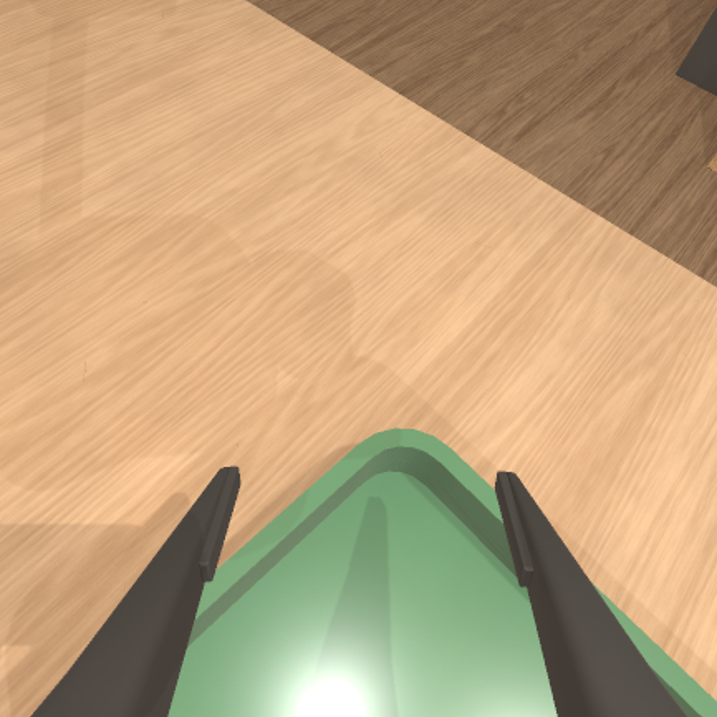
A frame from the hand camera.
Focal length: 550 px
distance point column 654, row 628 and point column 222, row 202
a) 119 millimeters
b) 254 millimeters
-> b)
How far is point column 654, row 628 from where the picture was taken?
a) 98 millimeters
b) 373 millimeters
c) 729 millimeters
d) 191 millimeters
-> d)
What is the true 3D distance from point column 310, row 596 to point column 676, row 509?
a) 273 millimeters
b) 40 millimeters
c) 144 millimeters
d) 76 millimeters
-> c)
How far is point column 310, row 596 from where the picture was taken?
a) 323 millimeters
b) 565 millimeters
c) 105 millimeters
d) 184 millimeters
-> d)
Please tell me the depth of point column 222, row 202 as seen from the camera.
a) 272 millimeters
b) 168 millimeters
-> a)
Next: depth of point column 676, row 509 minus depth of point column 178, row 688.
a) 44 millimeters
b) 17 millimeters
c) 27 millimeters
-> a)
